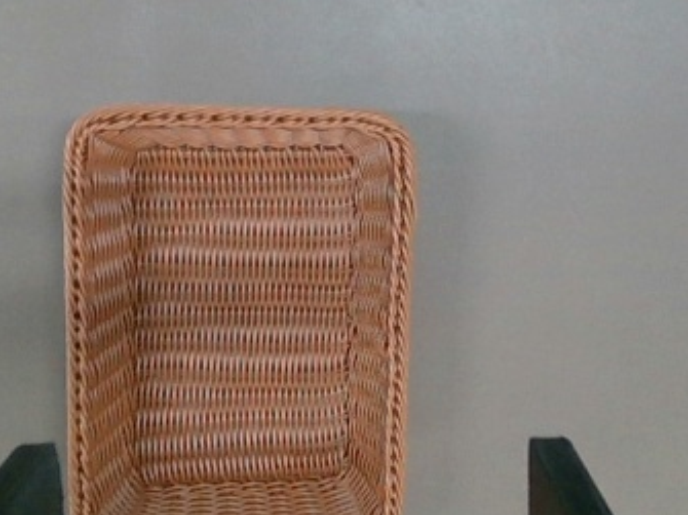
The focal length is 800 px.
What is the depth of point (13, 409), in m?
0.63
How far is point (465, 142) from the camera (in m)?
0.62
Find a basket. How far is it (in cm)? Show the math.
Location: (241, 234)
Edges: (68, 335), (405, 335)
Size in pixels = 405 − 68 = 337 px
Physical size ≈ 23.9 cm
Depth = focal length × physical size / size in pixels = 800 × 23.9 / 337 = 56.7 cm
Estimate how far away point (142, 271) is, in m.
0.62
